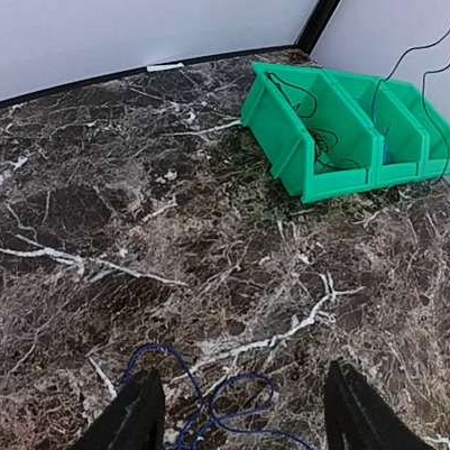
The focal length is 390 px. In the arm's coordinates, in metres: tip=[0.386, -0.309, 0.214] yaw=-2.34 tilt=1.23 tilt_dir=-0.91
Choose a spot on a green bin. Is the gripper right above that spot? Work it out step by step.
Green bin: at (291, 141)
Spot straight below the gripper: (144, 444)
Offset right in the picture ≈ 0.108 m
Offset up in the picture ≈ 0.298 m
Picture right, in the arm's axes = (cos(yaw), sin(yaw)) = (cos(-2.34), sin(-2.34)) = (-0.696, -0.718)
Picture up, in the arm's axes = (-sin(yaw), cos(yaw)) = (0.718, -0.696)
Move = offset right × picture right + offset up × picture up = 0.108 × (-0.696, -0.718) + 0.298 × (0.718, -0.696) = (0.139, -0.285) m
New position = tip + move = (0.386, -0.309) + (0.139, -0.285) = (0.525, -0.594) m
Distance to move = √(0.139² + (-0.285)²) = 0.317 m
Lined up (within 0.02 m)? 0.317 ≥ 0.02, so no
